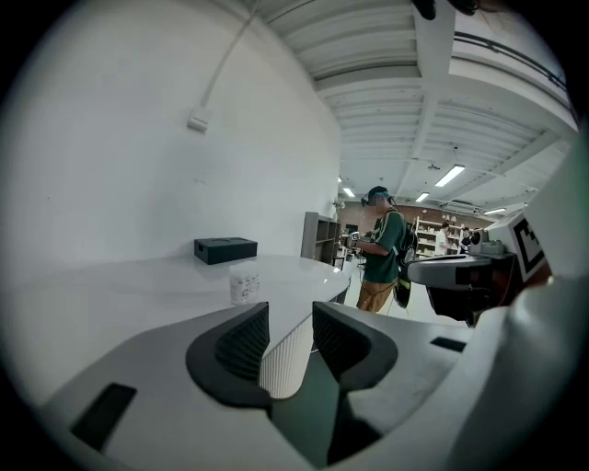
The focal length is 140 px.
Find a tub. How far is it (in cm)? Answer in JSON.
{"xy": [244, 284], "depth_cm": 26.3}
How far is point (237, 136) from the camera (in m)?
0.590
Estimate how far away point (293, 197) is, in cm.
106.5
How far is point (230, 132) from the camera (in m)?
0.552
